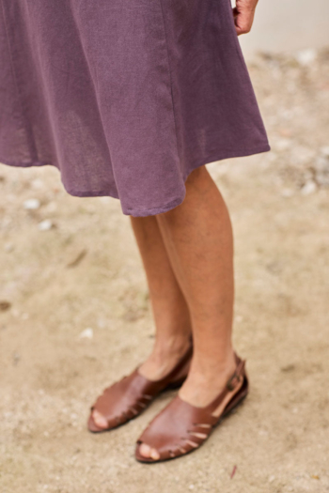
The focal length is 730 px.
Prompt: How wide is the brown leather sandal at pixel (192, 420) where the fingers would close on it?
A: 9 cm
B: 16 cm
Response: A

